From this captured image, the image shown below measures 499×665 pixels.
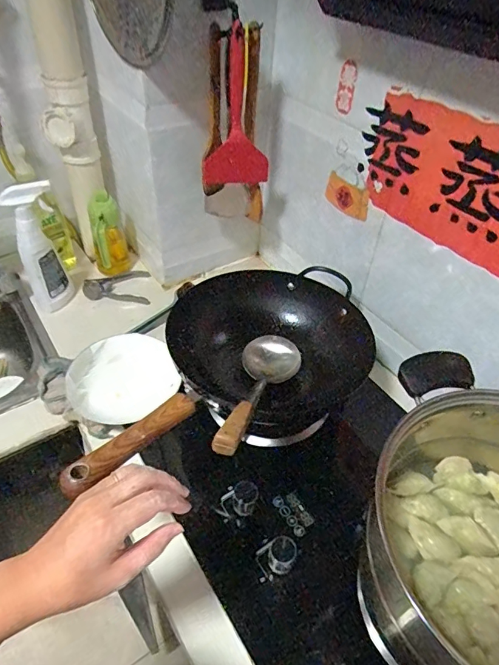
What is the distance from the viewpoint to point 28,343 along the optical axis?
42.07 inches

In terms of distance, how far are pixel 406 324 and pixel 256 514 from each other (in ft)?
1.39

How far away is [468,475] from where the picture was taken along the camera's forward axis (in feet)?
1.89

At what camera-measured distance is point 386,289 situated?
821 millimetres

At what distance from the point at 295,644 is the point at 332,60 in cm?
86.2

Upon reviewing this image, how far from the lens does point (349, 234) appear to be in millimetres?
856

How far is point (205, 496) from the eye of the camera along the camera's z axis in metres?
0.68

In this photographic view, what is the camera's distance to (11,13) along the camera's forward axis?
841 mm

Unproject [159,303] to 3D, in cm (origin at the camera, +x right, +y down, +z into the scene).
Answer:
(-21.2, -6.8, 104.8)

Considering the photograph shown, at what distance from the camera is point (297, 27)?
798 millimetres

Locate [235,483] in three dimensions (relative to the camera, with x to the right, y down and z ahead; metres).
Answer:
(-0.022, 0.236, 0.693)

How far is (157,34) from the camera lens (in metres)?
0.70

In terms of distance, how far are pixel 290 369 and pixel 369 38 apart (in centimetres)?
50.6

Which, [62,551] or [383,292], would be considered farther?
[383,292]

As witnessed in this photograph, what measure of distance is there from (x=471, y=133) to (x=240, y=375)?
48.0 centimetres

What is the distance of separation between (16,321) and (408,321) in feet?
2.83

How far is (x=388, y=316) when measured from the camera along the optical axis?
0.84 meters

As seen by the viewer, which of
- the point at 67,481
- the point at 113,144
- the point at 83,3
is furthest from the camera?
the point at 113,144

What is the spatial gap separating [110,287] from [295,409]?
1.759 ft

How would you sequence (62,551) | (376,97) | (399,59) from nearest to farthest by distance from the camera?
(62,551) → (399,59) → (376,97)

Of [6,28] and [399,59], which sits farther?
[6,28]

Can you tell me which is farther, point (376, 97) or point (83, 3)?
point (83, 3)

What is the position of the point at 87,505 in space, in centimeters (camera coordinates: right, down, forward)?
(-12.6, 13.5, 34.6)
